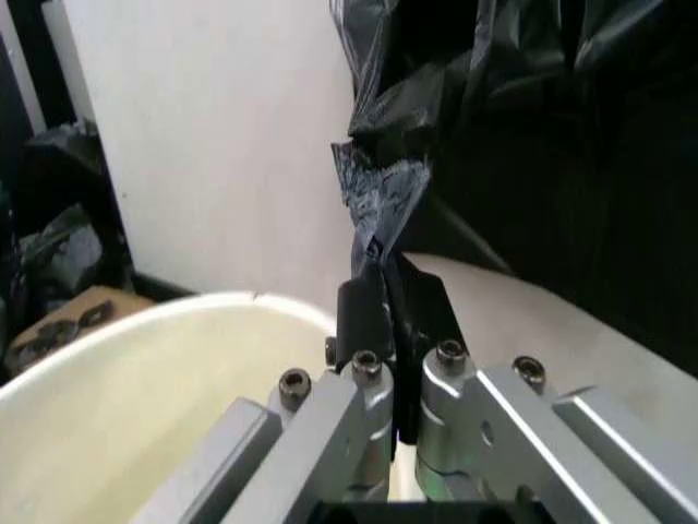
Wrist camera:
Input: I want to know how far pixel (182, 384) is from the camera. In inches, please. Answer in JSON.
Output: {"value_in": 9.9}
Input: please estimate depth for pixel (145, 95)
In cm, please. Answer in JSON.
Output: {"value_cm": 58.8}
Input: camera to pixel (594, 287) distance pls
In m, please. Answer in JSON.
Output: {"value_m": 0.324}
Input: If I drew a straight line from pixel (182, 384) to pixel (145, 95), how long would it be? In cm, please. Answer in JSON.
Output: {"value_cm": 48.9}
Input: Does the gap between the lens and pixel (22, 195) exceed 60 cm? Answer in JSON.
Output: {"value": true}
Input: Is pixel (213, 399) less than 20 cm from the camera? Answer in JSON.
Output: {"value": false}
